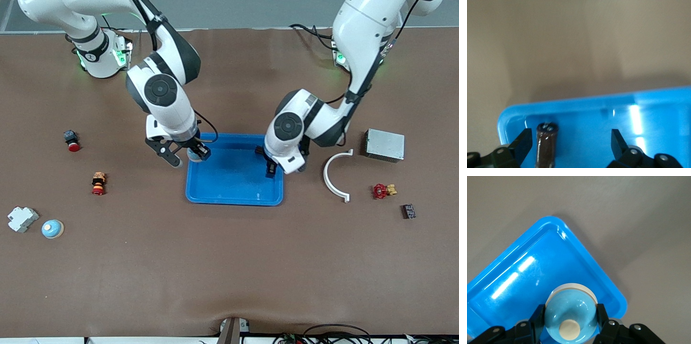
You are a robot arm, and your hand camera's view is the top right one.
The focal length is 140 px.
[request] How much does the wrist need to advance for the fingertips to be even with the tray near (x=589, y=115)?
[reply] Around 2.4 cm to go.
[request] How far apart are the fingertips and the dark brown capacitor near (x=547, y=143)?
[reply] My estimate: 4.2 cm.
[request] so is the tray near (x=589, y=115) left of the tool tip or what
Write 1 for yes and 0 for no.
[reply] 0
